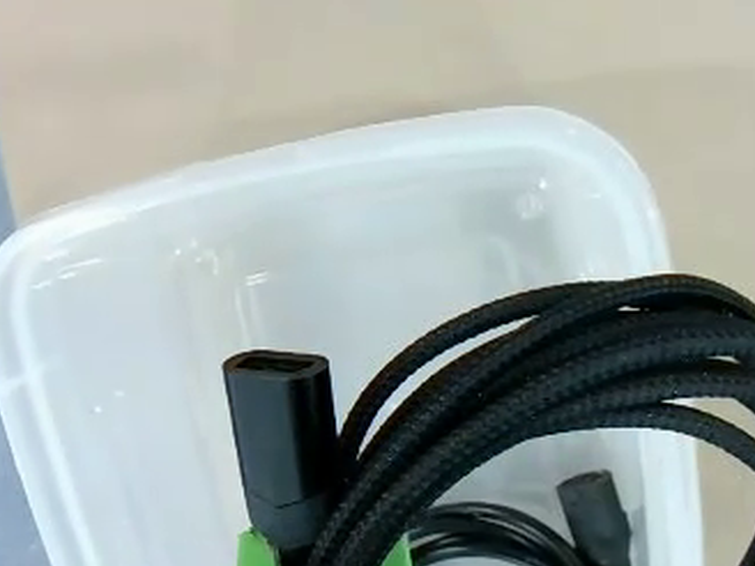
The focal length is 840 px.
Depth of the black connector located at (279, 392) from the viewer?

125 millimeters

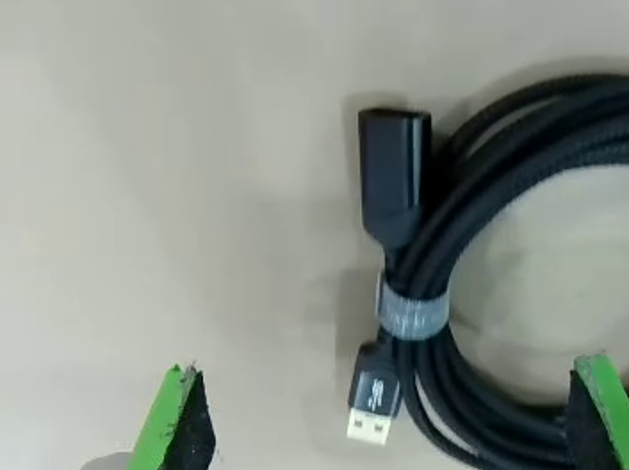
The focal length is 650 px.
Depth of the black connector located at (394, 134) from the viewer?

147 millimeters

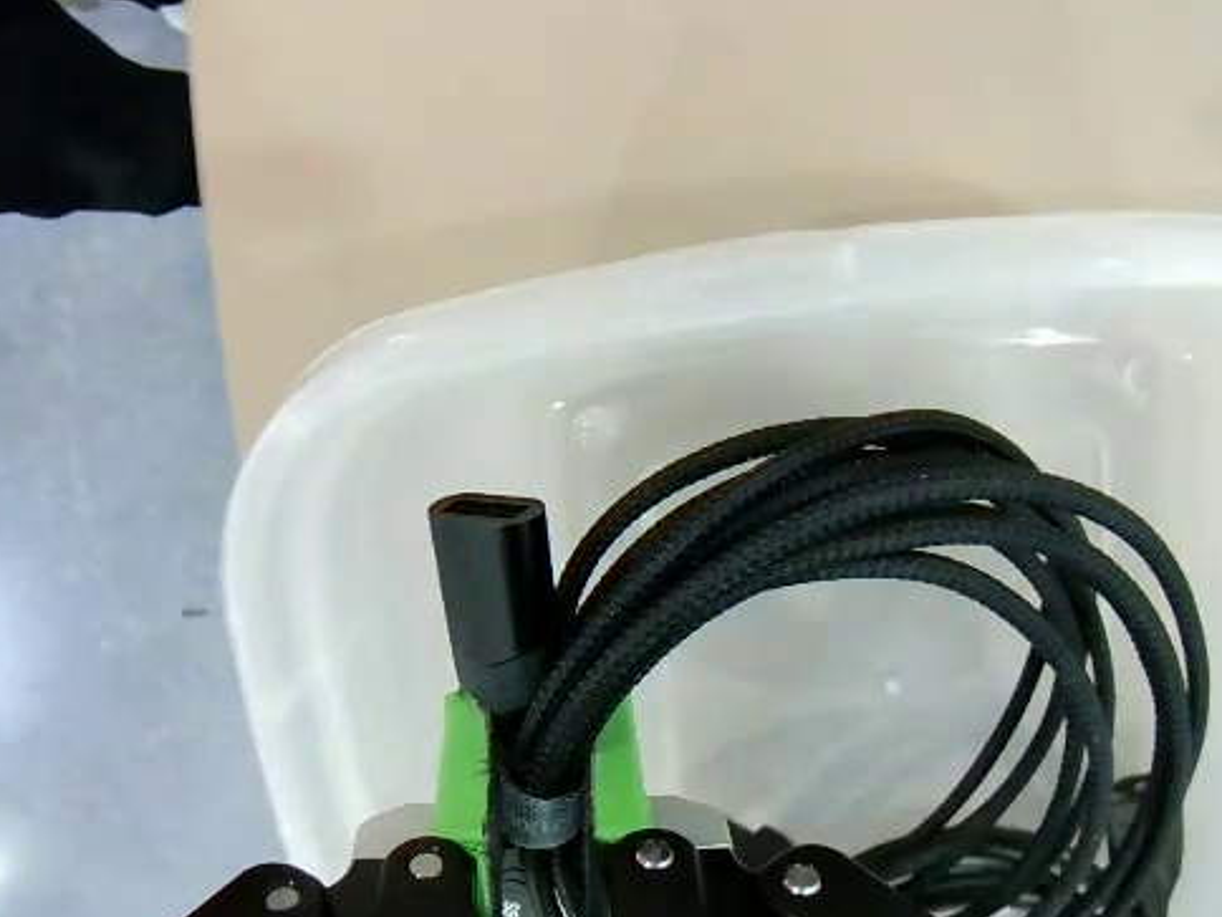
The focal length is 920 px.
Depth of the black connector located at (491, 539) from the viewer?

125 millimeters

